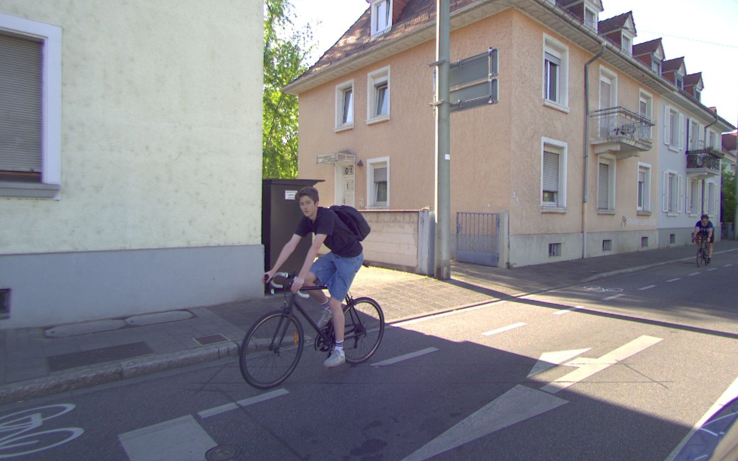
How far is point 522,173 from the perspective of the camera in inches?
488

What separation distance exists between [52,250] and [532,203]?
11.6 m

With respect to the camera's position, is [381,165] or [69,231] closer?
[69,231]

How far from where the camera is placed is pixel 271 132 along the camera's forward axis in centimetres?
2811

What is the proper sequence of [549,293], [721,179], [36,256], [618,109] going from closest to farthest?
[36,256], [549,293], [618,109], [721,179]

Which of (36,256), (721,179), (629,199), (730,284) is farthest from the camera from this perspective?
(721,179)

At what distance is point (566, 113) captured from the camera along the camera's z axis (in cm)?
1397

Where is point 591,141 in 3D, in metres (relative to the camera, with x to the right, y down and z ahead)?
(7.97, -3.07, 15.24)

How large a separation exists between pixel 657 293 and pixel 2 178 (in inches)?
437

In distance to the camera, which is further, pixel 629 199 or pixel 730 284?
pixel 629 199

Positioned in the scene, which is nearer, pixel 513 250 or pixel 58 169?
pixel 58 169

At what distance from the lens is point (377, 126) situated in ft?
53.7

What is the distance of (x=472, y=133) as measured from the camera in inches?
513

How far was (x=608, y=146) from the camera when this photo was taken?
50.3 feet

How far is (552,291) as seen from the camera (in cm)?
885

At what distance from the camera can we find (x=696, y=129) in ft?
80.6

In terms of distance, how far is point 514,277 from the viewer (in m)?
10.4

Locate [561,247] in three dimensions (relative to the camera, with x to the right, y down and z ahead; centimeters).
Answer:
(638, 54, 1418)

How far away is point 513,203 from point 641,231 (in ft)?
33.0

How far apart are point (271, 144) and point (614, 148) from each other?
780 inches

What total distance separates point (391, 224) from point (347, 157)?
296 inches

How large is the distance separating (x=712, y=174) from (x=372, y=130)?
21278mm

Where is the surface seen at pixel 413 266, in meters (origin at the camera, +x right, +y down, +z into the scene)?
(1.07, 0.82, 10.25)
